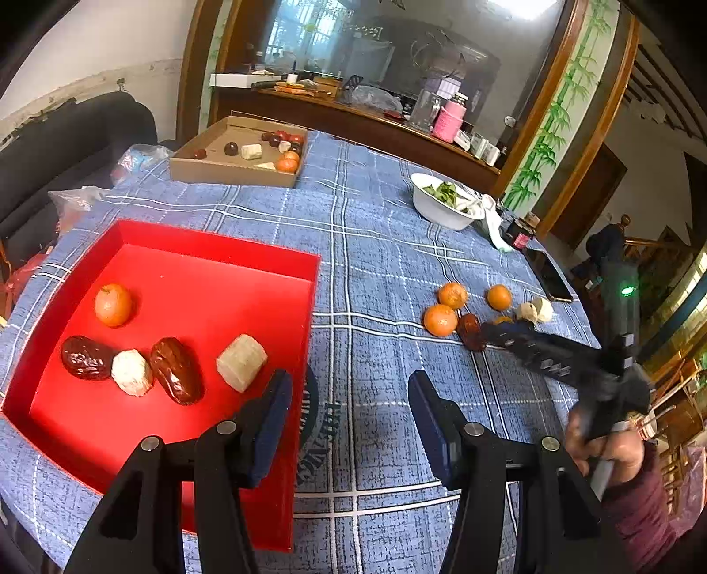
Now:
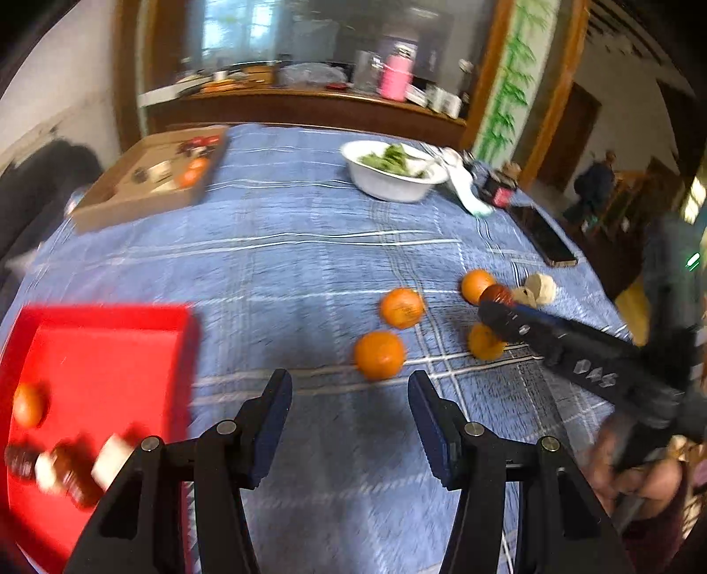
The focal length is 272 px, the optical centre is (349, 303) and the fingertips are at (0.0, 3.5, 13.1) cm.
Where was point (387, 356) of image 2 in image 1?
[446, 321]
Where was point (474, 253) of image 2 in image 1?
[497, 275]
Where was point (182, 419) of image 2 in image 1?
[309, 333]
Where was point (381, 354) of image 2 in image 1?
[443, 319]
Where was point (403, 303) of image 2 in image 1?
[455, 291]
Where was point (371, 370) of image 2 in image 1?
[436, 328]
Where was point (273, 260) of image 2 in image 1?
[363, 246]
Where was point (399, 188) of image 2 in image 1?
[450, 217]
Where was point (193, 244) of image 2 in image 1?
[294, 219]
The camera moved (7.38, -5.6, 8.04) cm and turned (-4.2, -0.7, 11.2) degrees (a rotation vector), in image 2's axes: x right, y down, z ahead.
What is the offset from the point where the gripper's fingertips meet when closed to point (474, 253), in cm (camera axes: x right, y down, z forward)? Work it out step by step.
Match in image 1: (497, 275)
Lens distortion: too large to triangulate
Depth by eye: about 28.3 cm
Right of the camera: about 14.3 cm
Down from the camera: about -5.8 cm
Offset = (right, down, depth) - fingertips = (14.3, -5.8, 28.3) - (0.0, 3.5, 13.1) = (14.3, -9.3, 15.2) cm
Between the fingers? no
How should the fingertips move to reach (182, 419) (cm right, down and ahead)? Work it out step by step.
Match in image 1: (309, 333)
Lens distortion: too large to triangulate
Depth by eye: about 12.9 cm
Right of the camera: about -10.0 cm
Down from the camera: about 6.9 cm
Offset = (right, down, depth) - fingertips = (-10.0, 6.9, 12.9) - (0.0, 3.5, 13.1) = (-10.0, 3.4, -0.2) cm
Between the fingers? no
